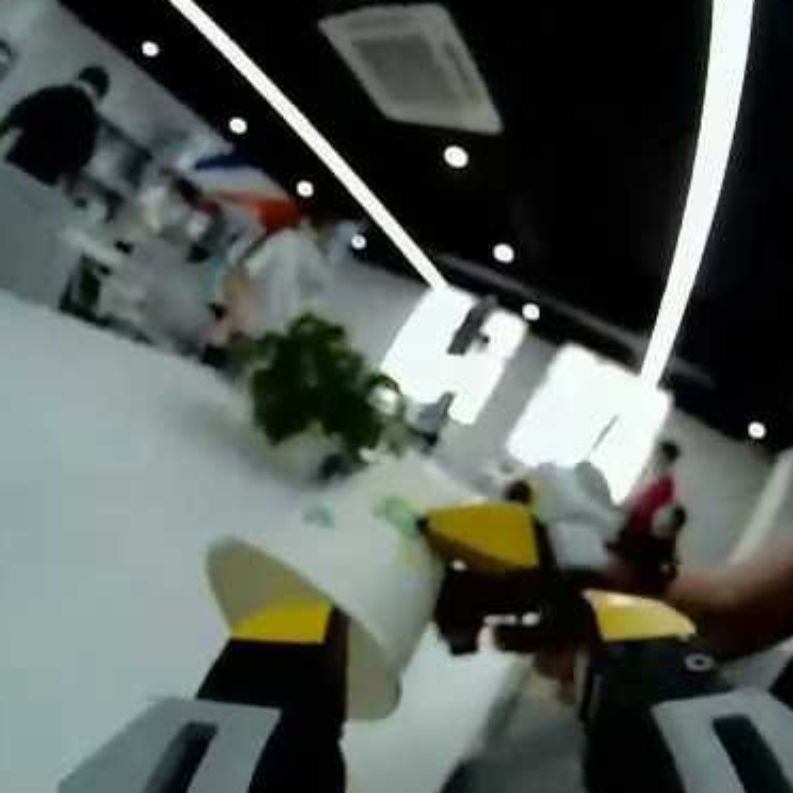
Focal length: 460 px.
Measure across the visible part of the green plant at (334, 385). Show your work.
Real size: about 27.2 cm
Edges: (253, 398), (388, 378)
Size in the image = sqrt((388 - 253)^2 + (398 - 378)^2) = 136 px
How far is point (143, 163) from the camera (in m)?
3.42
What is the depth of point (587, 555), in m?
0.19
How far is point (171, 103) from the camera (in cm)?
332.0
